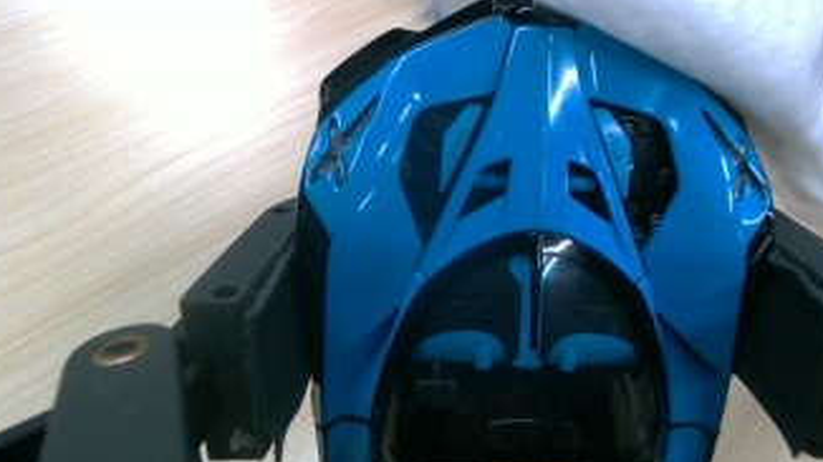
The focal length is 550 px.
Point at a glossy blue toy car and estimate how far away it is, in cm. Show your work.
Position in the image: (533, 198)
Endpoints: (296, 246), (761, 246)
Apparent size = 761 - 296 = 465 px
Actual size ≈ 6.3 cm
Distance from the camera = focal length · actual size / apparent size = 550 · 6.3 / 465 = 7.5 cm
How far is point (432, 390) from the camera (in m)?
0.071
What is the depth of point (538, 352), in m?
0.070
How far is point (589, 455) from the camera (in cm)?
7.1
